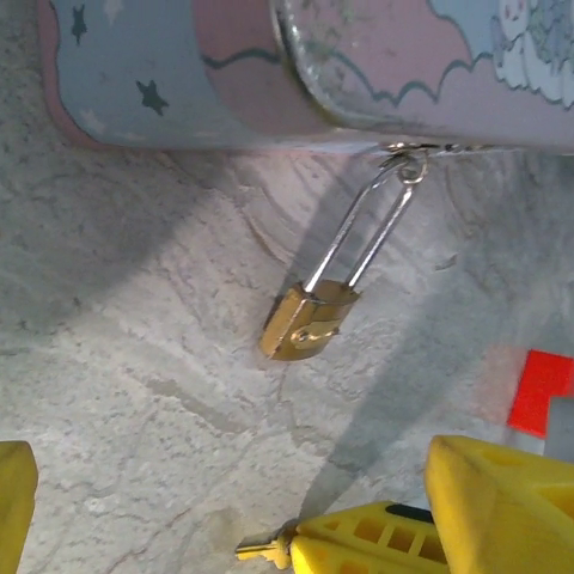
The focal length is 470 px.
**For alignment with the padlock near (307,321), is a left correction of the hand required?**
No.

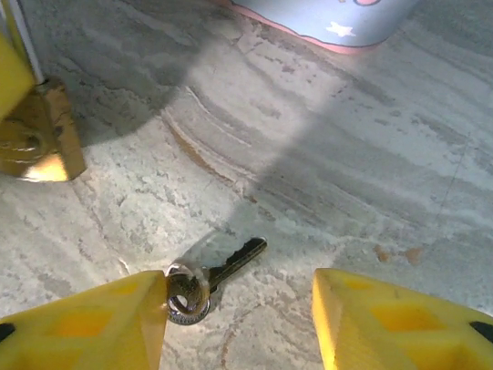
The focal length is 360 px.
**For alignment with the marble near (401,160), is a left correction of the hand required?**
No.

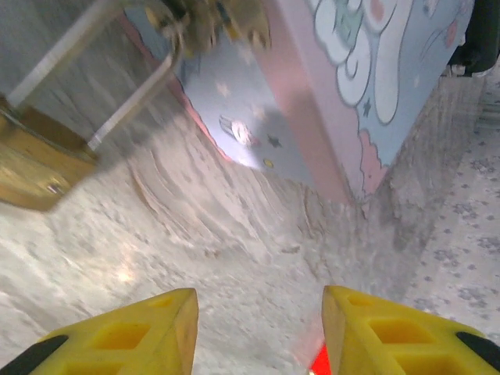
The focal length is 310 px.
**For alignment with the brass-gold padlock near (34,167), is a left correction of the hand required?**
Yes.

